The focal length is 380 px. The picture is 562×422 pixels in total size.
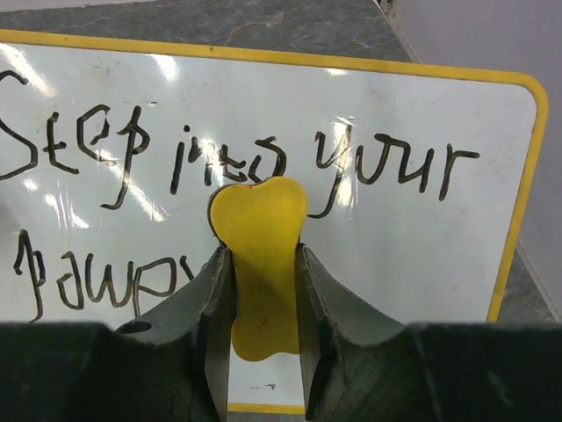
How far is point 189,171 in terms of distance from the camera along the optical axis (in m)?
0.197

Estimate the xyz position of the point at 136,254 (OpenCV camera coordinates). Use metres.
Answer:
(-0.080, 0.024, 0.207)

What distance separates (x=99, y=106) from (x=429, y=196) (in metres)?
0.178

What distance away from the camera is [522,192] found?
0.208 metres

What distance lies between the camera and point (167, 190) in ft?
0.653

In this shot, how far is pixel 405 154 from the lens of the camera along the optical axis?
201 millimetres

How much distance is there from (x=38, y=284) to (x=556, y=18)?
0.428m

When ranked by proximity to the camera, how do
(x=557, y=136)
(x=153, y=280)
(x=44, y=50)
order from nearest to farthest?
1. (x=44, y=50)
2. (x=153, y=280)
3. (x=557, y=136)

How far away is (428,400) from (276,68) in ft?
0.573

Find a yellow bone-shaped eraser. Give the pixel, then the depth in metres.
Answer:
[260, 221], 0.137 metres

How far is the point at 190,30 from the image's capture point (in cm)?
43.6

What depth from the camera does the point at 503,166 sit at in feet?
0.670

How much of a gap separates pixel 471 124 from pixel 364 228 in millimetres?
76

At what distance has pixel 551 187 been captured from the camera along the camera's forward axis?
0.342 metres

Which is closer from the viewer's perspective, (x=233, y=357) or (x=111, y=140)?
(x=111, y=140)

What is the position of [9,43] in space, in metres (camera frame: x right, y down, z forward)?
(-0.131, -0.081, 0.178)

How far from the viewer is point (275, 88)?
0.190 m

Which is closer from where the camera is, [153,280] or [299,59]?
[299,59]
